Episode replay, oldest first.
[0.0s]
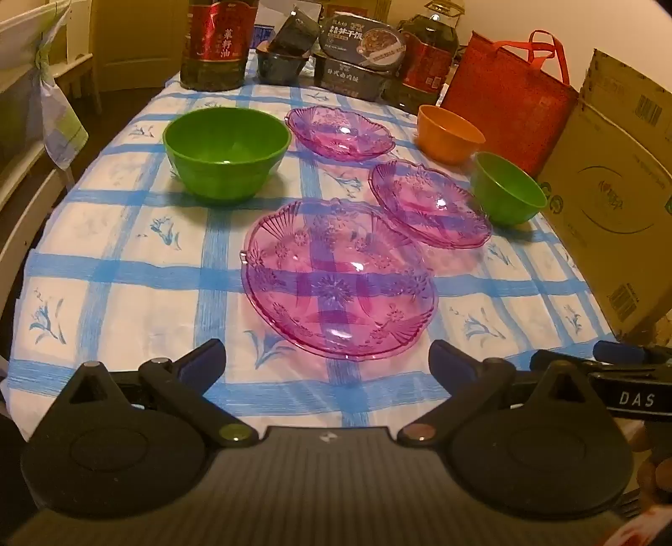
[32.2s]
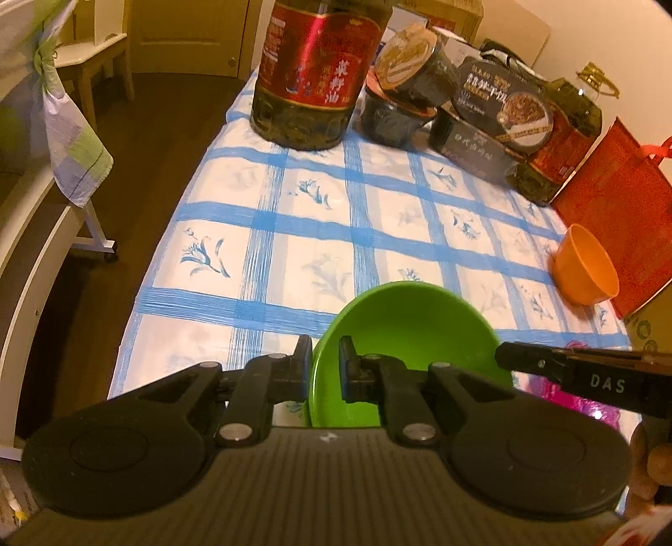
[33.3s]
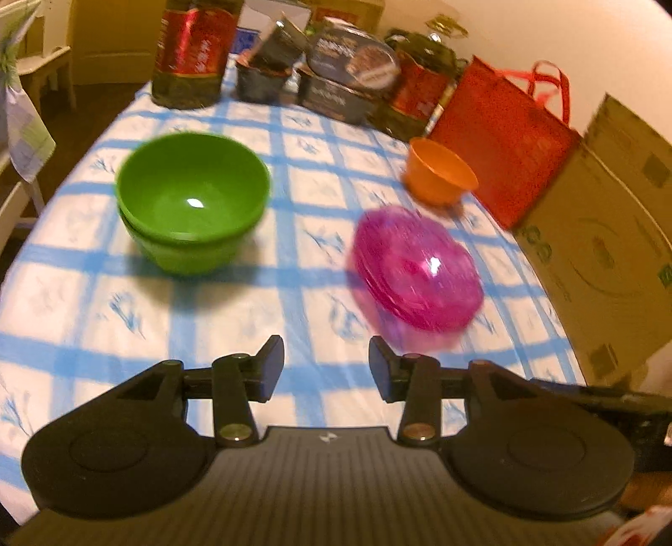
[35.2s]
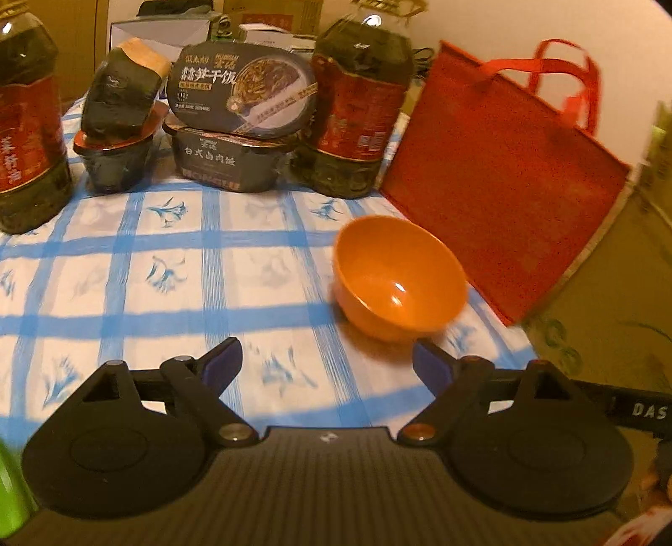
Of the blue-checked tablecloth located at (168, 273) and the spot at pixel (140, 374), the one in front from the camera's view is the spot at pixel (140, 374).
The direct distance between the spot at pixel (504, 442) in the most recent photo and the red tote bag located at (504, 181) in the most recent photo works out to 15 inches.
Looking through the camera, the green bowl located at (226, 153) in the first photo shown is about 15 inches away.
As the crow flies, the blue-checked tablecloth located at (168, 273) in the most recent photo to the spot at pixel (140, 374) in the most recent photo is 10 inches.
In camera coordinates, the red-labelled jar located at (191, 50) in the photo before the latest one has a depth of 17 inches.
